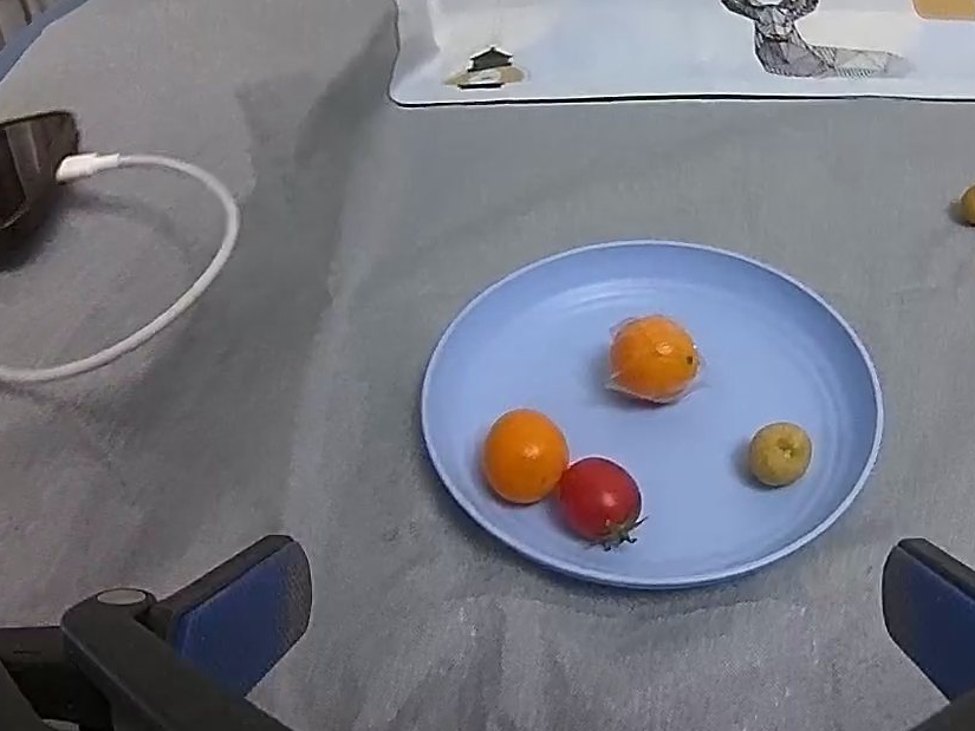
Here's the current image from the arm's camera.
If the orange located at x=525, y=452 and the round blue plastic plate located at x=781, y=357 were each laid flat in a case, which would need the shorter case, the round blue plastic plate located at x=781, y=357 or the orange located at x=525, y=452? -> The orange.
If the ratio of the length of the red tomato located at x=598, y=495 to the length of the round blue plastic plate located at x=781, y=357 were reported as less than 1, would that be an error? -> No.
